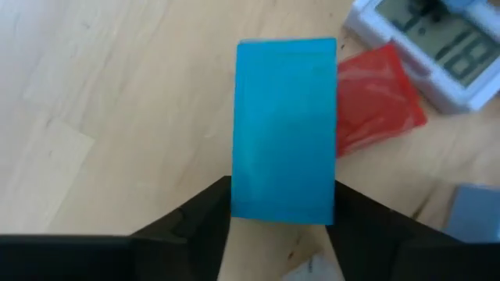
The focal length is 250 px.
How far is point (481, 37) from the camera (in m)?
0.096
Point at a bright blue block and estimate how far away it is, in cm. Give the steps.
Pixel: (285, 124)
Opposite edges: (282, 222), (286, 39)
Span in the image = √((286 − 282)² + (222 − 39)²) = 183 px
Real span ≈ 6.1 cm
Depth = focal length × real span ÷ span in the image = 250 × 6.1 ÷ 183 = 8.3 cm
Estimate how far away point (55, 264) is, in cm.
3.6
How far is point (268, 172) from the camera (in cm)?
8.5
